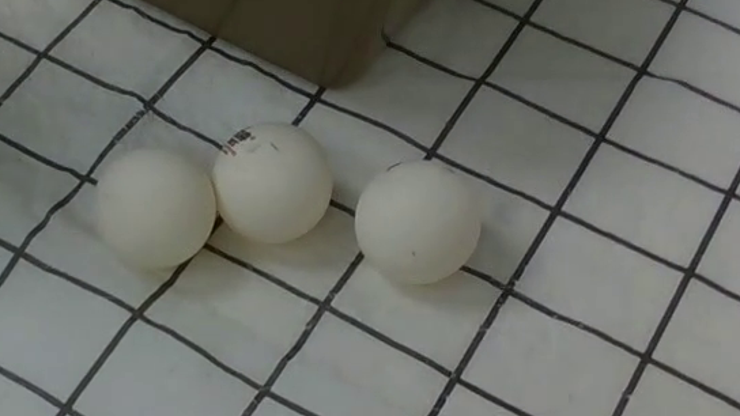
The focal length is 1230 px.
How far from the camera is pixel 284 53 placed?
1.488 ft

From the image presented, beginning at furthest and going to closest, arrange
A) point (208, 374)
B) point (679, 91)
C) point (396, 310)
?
point (679, 91) → point (396, 310) → point (208, 374)

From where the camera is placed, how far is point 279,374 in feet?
1.262

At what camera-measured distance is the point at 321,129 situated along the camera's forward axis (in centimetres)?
45.0

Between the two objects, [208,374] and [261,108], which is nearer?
[208,374]

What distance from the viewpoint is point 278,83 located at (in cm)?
46.1

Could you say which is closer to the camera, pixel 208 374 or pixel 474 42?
pixel 208 374

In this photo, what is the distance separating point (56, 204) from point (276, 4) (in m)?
0.101

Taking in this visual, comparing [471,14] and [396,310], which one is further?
[471,14]

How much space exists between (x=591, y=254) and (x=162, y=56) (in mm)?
171

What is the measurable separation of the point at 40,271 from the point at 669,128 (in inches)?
9.18

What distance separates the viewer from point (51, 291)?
39.2 cm

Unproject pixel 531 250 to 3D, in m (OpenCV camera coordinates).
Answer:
(0.054, 0.015, 0.429)

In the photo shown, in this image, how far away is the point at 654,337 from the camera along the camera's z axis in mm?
415

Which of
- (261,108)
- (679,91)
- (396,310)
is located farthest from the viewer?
(679,91)

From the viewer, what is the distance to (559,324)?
1.354 feet

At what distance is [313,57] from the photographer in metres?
0.448

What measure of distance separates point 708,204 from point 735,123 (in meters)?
0.042

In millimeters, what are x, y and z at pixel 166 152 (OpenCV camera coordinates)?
(-65, -18, 396)

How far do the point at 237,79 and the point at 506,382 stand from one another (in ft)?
0.499

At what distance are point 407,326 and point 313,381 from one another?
3.8 cm

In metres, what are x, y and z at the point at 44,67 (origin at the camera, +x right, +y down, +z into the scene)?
(-0.120, -0.053, 0.451)

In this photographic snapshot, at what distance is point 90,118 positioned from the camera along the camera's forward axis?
43.8cm
